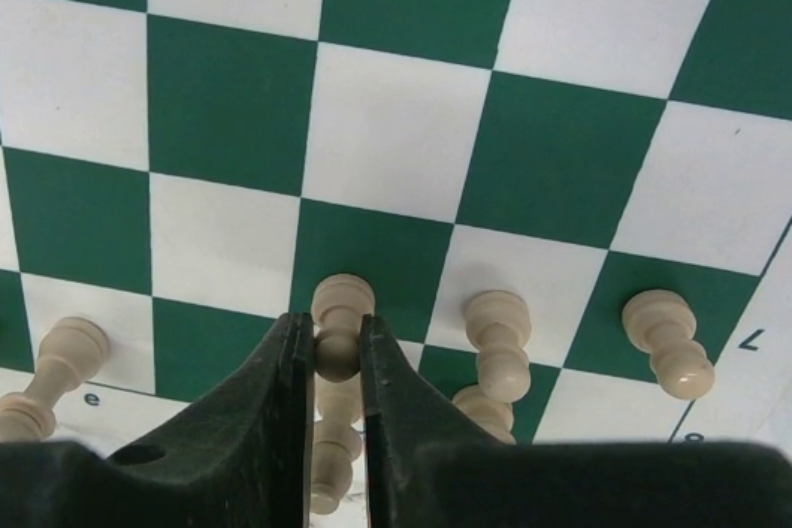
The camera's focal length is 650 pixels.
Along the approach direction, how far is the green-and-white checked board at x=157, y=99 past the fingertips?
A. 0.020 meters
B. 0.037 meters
B
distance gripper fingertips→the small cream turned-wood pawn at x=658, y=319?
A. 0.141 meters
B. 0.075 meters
B
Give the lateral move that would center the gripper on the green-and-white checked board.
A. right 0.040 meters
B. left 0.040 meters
B
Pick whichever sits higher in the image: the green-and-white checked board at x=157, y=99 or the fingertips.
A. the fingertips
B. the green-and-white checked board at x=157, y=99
B
